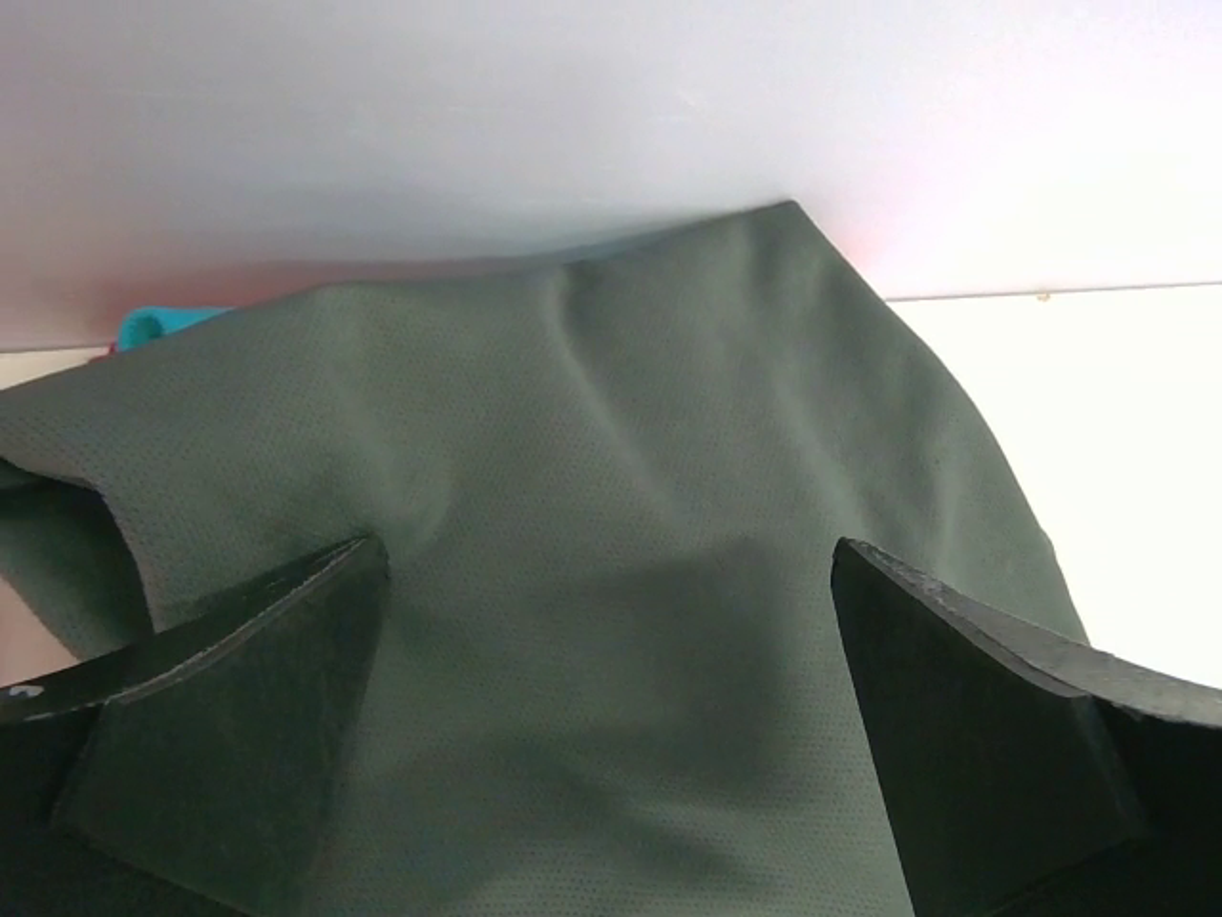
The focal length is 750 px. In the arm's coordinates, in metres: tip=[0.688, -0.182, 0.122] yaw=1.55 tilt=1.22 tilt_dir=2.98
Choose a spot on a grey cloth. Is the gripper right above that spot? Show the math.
Grey cloth: pixel (608, 463)
Going straight down, the gripper lands at: (600, 560)
Gap right in the image: about 0.002 m
Gap up in the image: about 0.021 m
Image right, in the arm's axes = (cos(yaw), sin(yaw)) = (cos(1.55), sin(1.55)) = (0.021, 1.000)
Image up, in the arm's axes = (-sin(yaw), cos(yaw)) = (-1.000, 0.021)
Move = gap right * image right + gap up * image up = 0.002 * (0.021, 1.000) + 0.021 * (-1.000, 0.021) = (-0.021, 0.002) m
Target = tip + move = (0.688, -0.182) + (-0.021, 0.002) = (0.667, -0.180) m
Distance to move = sqrt((-0.021)^2 + 0.002^2) = 0.021 m
Lined up (within 0.02 m)? 0.021 >= 0.02, so no
